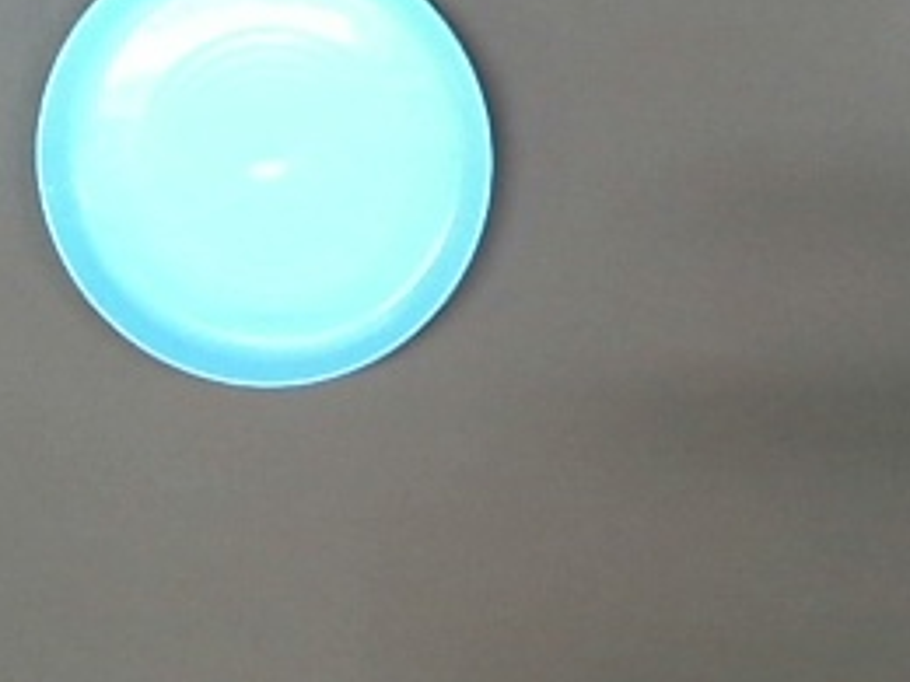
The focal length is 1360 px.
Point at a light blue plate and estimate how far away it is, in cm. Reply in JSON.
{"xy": [260, 117], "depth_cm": 56.3}
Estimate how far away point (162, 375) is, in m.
0.585
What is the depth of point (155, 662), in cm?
60.2
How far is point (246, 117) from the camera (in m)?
0.563
